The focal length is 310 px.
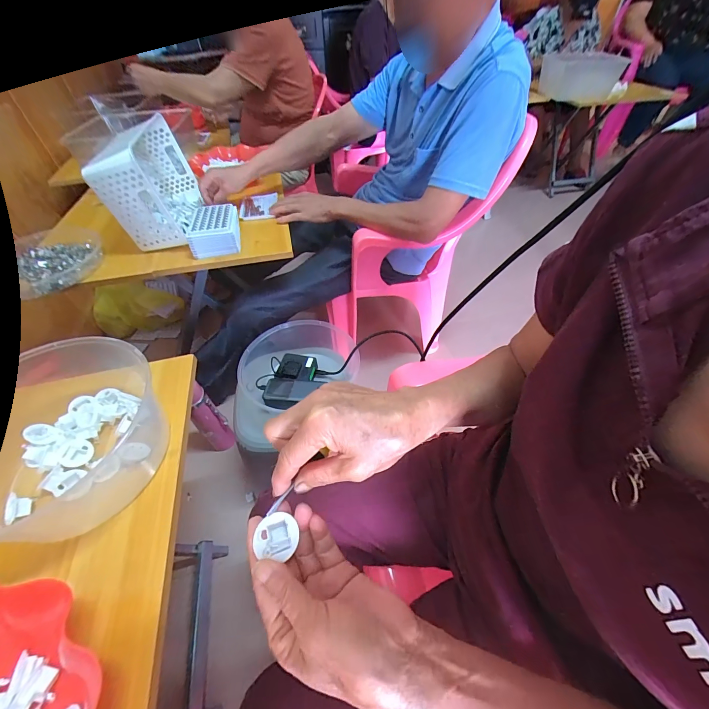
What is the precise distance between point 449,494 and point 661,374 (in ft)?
0.995

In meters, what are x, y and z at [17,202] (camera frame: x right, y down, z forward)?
(-1.079, -0.489, 1.006)

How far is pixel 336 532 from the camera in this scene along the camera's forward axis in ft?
1.407

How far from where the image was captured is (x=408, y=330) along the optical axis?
1.206 m

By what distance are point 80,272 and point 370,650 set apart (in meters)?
0.826

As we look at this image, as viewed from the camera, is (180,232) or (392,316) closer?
(180,232)

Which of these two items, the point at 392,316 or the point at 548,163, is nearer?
the point at 392,316

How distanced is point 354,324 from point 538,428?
0.771 meters

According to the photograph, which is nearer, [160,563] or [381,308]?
[160,563]

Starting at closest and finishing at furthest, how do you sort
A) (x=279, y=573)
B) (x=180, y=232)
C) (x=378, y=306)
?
1. (x=279, y=573)
2. (x=180, y=232)
3. (x=378, y=306)

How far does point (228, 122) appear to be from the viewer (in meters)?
1.390

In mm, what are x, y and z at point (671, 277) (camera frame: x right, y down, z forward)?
(159, -38, 158)

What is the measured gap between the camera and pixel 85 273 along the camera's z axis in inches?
25.65

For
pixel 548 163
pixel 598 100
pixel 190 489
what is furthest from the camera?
pixel 548 163

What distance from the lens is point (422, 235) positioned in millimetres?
716

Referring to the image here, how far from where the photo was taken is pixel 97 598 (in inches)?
11.57

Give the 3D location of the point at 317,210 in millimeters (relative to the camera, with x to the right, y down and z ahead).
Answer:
(-92, -355, 777)

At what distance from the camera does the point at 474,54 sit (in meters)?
0.615

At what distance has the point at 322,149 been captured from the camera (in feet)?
2.777

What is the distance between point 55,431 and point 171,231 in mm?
477

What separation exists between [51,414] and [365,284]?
691mm

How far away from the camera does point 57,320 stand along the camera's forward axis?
3.927 feet

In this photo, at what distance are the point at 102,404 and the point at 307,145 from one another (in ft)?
2.431
